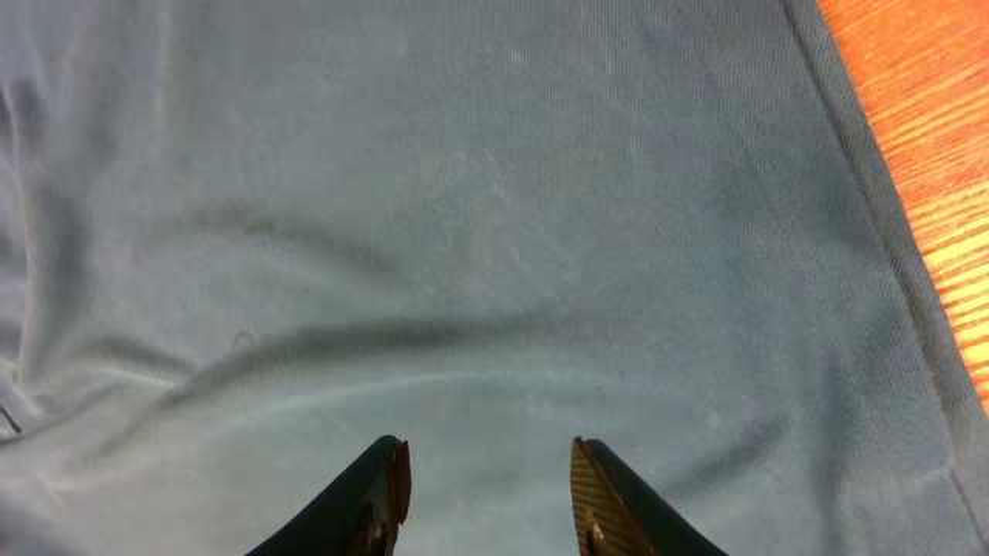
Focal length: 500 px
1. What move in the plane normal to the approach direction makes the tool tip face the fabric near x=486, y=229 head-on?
0.2 centimetres left, 0.8 centimetres up
